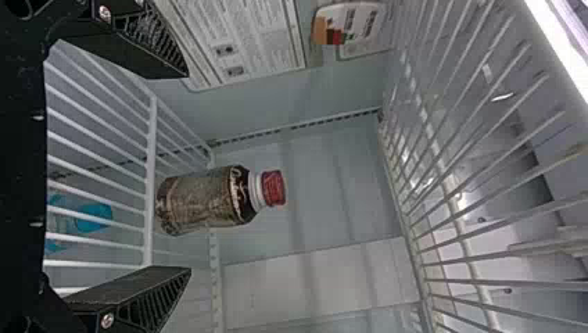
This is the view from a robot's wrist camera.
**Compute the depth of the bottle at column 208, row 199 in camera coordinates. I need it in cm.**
29.2cm.

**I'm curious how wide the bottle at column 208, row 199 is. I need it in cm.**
Around 5.9cm, I'd say.

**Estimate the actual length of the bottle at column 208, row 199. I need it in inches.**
I'd guess 5.1in.

